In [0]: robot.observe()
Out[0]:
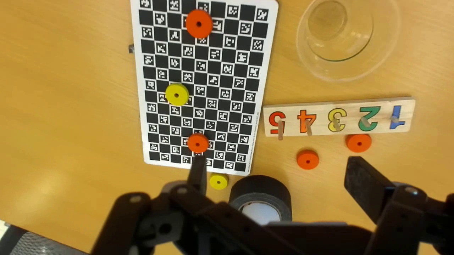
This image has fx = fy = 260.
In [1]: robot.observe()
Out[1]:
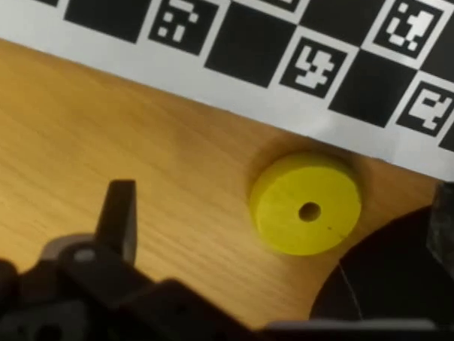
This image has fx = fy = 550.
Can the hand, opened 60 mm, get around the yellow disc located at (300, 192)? Yes.
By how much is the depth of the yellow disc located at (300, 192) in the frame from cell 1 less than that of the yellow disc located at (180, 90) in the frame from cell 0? 223 mm.
